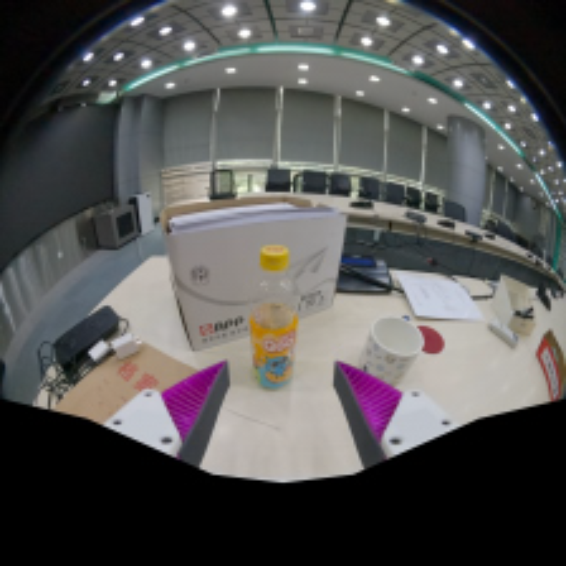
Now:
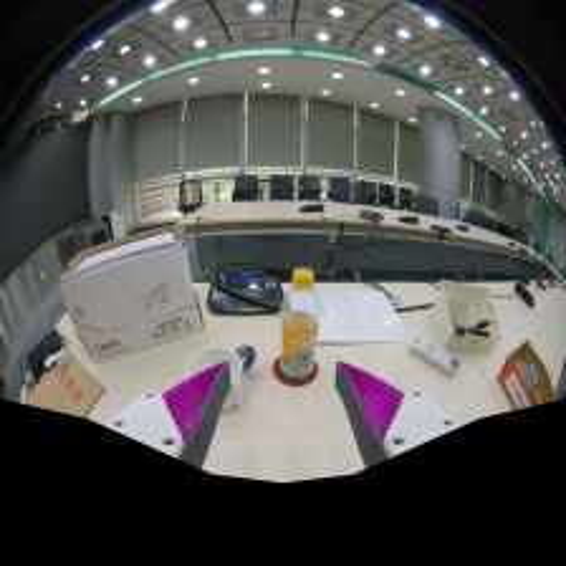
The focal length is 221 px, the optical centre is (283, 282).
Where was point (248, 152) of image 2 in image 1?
[281, 146]
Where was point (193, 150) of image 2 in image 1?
[225, 140]
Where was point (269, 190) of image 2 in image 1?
[301, 185]
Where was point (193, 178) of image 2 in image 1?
[224, 167]
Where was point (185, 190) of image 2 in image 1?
[216, 179]
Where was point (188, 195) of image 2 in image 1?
[218, 184]
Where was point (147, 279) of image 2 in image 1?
[308, 242]
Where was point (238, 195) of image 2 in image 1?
[271, 187]
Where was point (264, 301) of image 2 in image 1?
[381, 282]
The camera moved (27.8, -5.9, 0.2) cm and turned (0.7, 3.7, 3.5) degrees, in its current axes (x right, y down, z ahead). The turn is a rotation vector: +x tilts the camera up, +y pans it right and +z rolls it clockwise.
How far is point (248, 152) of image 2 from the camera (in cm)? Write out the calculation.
In image 1: (281, 146)
Lens distortion: too large to triangulate
Depth ≈ 427.8 cm
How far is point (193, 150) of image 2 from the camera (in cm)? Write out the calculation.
In image 1: (225, 140)
Lens distortion: too large to triangulate
Depth ≈ 394.4 cm
